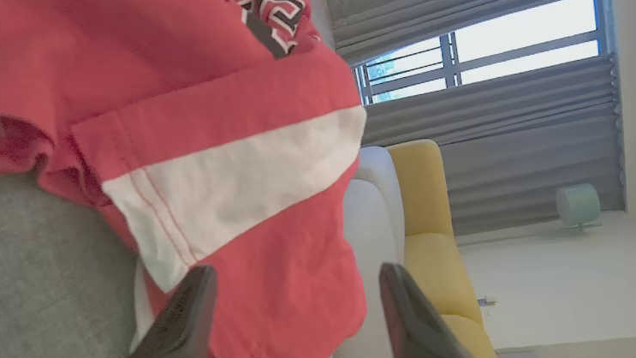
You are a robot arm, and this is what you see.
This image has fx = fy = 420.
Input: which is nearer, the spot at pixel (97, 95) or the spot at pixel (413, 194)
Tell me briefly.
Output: The spot at pixel (97, 95) is closer.
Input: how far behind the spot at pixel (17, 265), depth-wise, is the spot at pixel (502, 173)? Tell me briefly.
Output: Roughly 344.7 cm.
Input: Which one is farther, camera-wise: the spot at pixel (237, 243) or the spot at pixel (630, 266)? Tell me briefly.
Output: The spot at pixel (630, 266).
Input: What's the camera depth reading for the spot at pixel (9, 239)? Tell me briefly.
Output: Approximately 12.3 cm.
